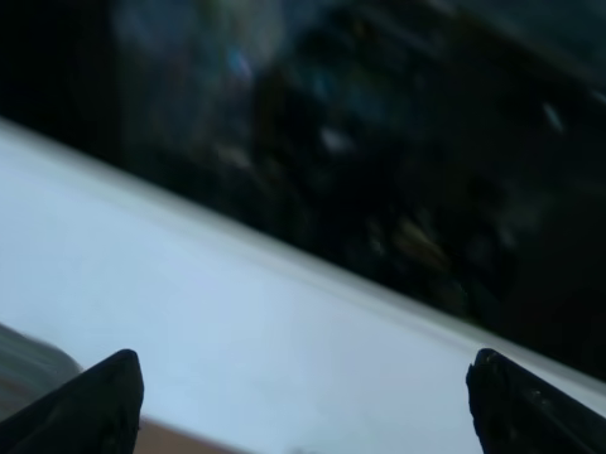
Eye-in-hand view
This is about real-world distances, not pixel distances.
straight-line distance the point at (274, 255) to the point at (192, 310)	16.2 centimetres
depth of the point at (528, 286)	70.1 centimetres
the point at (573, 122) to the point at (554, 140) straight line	3.8 centimetres
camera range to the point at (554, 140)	63.8 centimetres
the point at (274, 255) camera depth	64.0 centimetres
